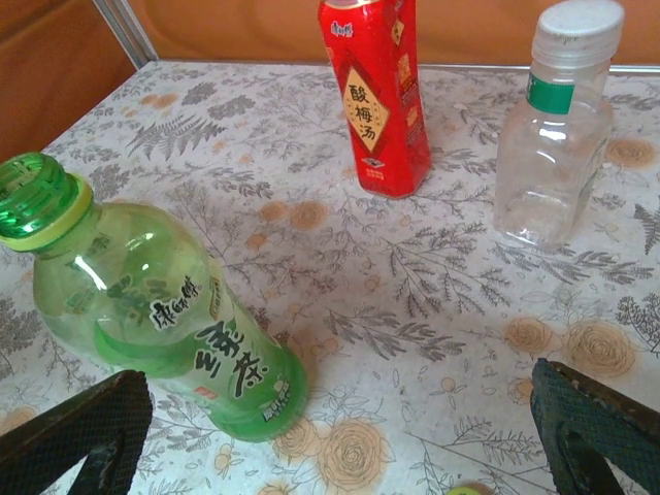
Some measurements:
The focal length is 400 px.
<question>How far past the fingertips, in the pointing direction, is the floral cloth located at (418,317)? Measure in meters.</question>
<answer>Close to 0.175 meters.</answer>
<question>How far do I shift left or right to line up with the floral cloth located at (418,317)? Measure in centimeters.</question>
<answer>Roughly 6.2 centimeters to the right.</answer>
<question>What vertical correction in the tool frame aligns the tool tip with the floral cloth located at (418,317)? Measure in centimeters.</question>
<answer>It's 10.8 centimeters down in the gripper's frame.</answer>
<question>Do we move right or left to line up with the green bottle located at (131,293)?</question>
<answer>Left, no doubt.</answer>
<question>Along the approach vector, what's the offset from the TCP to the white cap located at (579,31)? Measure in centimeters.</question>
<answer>Looks like 15.4 centimeters.</answer>
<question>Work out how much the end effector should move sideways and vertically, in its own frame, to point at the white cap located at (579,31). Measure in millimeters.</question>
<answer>Move 120 millimeters to the right and 80 millimeters up.</answer>
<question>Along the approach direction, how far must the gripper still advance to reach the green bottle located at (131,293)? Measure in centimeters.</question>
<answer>5.6 centimeters.</answer>
